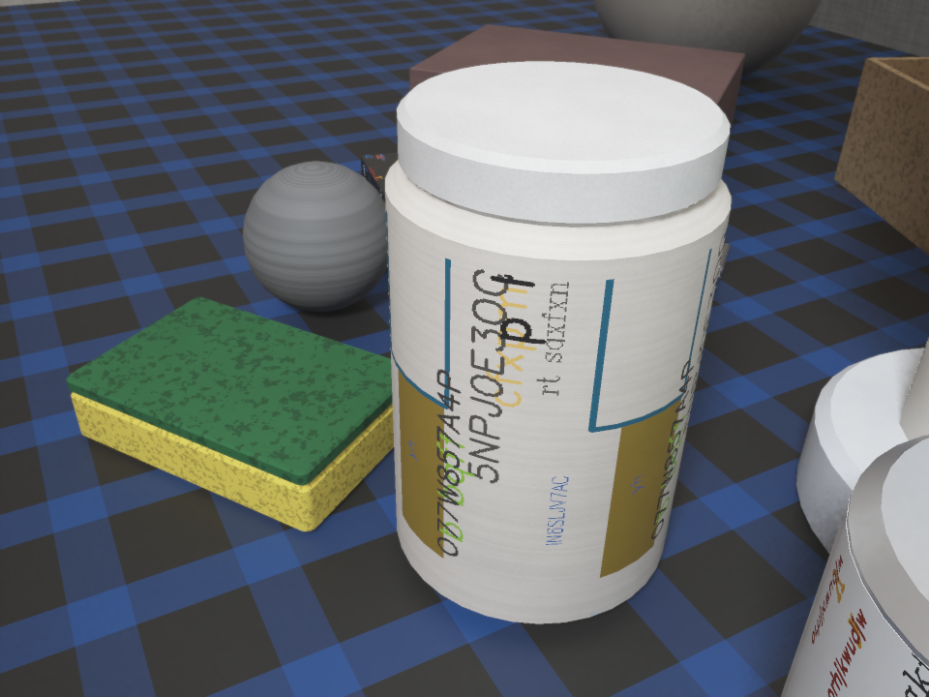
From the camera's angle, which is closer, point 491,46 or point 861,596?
point 861,596

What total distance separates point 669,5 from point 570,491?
21.03 inches

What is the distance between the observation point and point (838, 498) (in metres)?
0.267

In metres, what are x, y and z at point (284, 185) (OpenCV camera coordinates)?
(-0.075, -0.068, 0.366)

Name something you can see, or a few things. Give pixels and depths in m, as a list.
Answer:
- bowl [711, 24]: 0.650 m
- sponge [243, 409]: 0.295 m

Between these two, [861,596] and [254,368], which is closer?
[861,596]

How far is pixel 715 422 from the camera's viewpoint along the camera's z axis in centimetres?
33.7

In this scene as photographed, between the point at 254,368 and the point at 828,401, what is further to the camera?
the point at 254,368

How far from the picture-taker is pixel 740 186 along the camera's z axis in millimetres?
537

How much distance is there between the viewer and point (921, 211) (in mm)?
465

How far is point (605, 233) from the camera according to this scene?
186 millimetres

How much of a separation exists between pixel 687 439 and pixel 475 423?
0.140 metres

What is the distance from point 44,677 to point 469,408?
0.140 m

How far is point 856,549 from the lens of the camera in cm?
13.6

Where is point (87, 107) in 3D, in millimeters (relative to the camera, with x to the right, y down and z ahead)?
(-278, -177, 642)

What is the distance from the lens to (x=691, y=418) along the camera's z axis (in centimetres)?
33.9

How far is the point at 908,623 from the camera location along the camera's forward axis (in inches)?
4.86

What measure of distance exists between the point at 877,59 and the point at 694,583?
1.239ft
